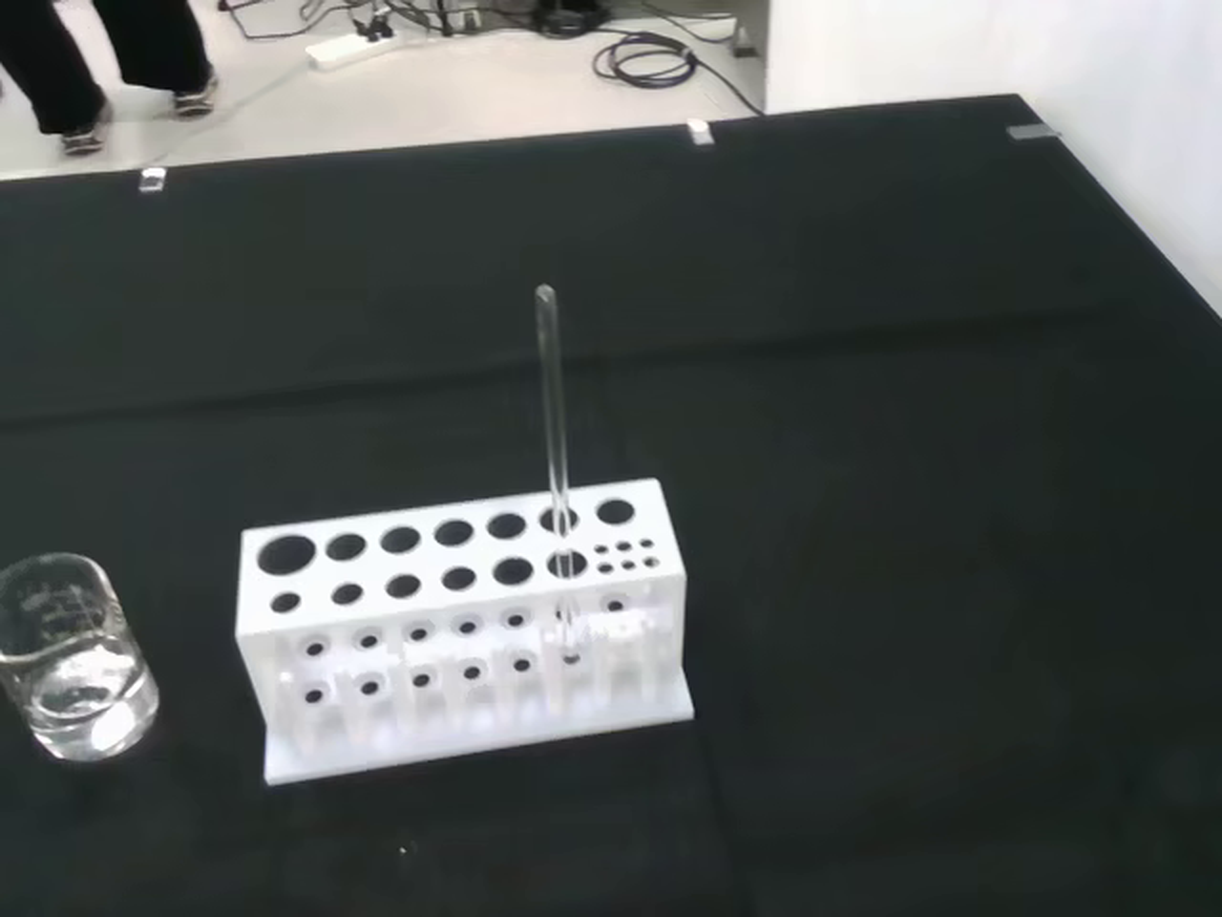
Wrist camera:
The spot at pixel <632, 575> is 8.6 cm above the work surface.
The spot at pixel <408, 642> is 5.3 cm above the work surface.
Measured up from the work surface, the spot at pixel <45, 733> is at 2.6 cm.
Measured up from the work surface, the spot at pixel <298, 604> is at 8.3 cm.
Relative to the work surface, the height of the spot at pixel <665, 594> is 7.0 cm.
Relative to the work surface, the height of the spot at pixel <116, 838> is 0.0 cm.
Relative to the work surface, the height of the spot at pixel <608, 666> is 3.6 cm.
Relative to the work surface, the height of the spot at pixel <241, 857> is 0.0 cm.
